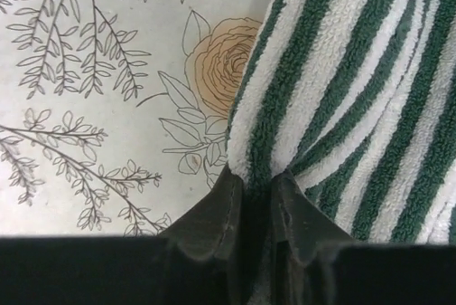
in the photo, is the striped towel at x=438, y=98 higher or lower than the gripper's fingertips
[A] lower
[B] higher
[B] higher

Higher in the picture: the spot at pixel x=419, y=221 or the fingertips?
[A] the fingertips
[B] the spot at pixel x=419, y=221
[A] the fingertips

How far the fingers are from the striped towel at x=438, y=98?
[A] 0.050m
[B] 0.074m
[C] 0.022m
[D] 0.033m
[B] 0.074m

